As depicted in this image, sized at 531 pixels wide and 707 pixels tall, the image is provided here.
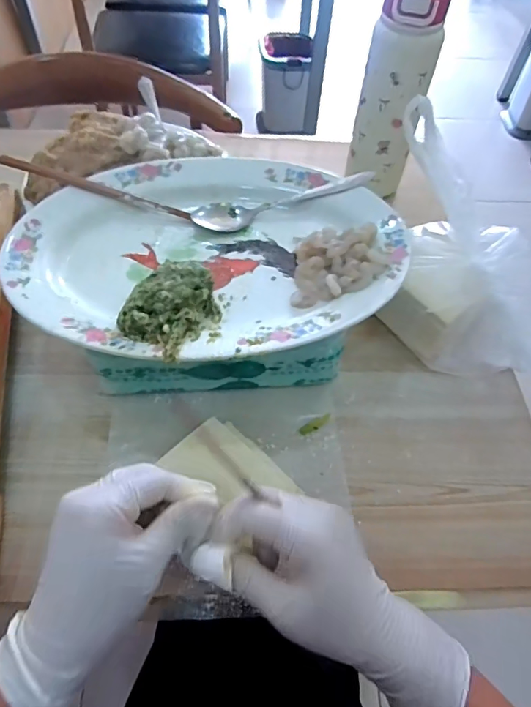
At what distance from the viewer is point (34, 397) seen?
449mm

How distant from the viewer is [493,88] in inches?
94.49

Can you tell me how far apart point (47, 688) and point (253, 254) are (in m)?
0.355

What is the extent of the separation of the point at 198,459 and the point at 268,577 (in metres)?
0.149

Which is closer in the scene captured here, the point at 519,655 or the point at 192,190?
the point at 192,190

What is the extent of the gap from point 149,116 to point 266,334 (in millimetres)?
353

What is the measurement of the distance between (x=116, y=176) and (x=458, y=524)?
453 millimetres

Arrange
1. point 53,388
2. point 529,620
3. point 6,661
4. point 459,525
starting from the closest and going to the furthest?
point 6,661, point 459,525, point 53,388, point 529,620

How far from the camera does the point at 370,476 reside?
415mm

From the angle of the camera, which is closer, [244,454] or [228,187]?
[244,454]

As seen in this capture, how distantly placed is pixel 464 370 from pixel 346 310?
0.170m

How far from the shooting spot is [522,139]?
2103 millimetres

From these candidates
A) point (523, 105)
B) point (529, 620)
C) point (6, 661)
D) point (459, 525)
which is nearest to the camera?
point (6, 661)

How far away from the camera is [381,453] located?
42.4 centimetres

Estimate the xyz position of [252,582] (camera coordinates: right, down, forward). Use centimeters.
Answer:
(-0.8, 13.3, 26.6)

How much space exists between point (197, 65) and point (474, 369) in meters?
1.633

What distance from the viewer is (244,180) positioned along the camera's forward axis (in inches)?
18.99

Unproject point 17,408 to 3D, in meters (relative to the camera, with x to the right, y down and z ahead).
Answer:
(-0.232, 0.052, 0.438)

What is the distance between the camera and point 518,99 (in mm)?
2159

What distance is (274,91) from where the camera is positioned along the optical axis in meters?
1.910

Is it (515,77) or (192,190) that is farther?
(515,77)

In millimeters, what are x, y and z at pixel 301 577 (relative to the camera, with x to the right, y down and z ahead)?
(20, 126, 257)

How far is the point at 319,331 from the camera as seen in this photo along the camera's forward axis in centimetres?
36.3
